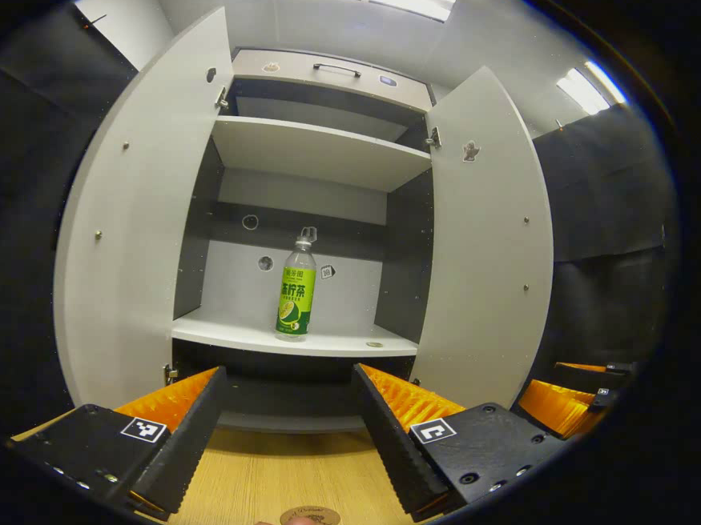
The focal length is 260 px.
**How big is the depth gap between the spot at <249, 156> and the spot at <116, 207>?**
388 millimetres

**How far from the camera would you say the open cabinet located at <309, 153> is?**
509 millimetres

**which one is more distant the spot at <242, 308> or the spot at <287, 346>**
the spot at <242, 308>

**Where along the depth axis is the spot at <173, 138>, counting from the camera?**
212 millimetres

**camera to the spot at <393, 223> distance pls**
684 millimetres

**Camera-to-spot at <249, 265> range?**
610 millimetres

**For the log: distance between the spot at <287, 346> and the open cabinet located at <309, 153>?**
439 millimetres

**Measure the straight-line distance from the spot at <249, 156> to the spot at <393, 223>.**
414 millimetres

